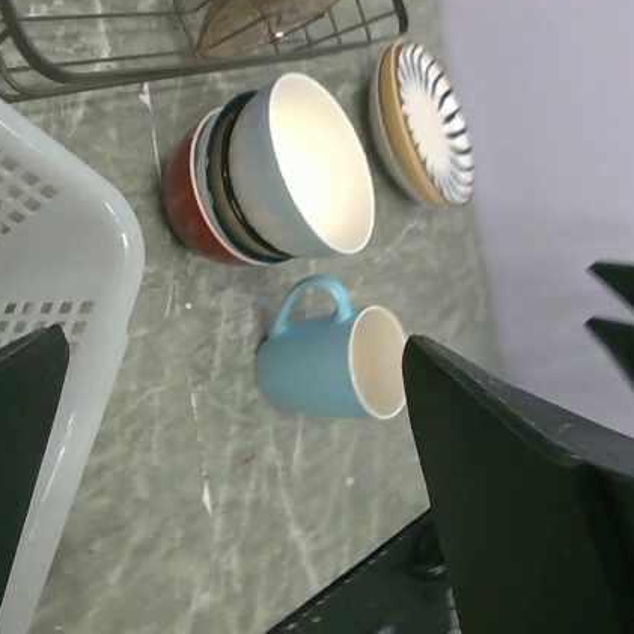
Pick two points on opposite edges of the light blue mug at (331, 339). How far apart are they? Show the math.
Real size ~ 10.1 cm
Endpoints: (327, 414), (336, 280)
Size in pixels = sqrt((336 - 327)**2 + (414 - 280)**2) = 134 px
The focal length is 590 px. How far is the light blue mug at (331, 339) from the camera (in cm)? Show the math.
Depth = focal length * real size / size in pixels = 590 * 10.1 / 134 = 44.5 cm
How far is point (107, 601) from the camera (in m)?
0.357
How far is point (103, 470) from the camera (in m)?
0.369
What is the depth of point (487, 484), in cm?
9.5
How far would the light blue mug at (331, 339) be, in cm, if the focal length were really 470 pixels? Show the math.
Depth = focal length * real size / size in pixels = 470 * 10.1 / 134 = 35.4 cm
